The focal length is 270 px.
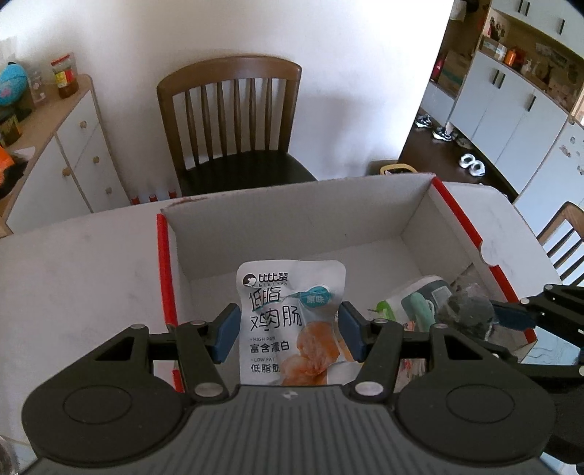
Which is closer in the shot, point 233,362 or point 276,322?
point 276,322

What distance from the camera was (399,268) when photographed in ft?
1.045

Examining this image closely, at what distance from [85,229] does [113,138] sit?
0.712 m

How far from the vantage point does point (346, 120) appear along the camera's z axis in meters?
1.025

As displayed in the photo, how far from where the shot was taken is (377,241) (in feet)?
1.105

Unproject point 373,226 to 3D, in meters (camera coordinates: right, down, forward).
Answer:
(0.098, -0.020, 0.307)

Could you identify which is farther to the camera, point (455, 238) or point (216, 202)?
point (455, 238)

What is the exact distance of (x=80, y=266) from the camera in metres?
0.269

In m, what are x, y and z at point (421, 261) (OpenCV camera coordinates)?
(0.165, 0.023, 0.314)

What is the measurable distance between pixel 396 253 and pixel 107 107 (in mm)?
966

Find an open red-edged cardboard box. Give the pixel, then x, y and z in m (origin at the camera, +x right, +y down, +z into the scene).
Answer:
(292, 223), at (0.003, -0.019, 0.255)

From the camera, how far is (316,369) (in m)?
0.134

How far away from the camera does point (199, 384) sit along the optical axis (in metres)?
0.061

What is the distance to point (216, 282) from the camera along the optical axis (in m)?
0.282

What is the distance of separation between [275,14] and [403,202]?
2.483 feet

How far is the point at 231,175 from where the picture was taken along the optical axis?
87.9 cm

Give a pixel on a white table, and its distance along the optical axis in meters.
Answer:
[73, 277], 0.259 meters

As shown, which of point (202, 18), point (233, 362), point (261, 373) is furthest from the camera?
point (202, 18)

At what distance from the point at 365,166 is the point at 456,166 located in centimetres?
126.4
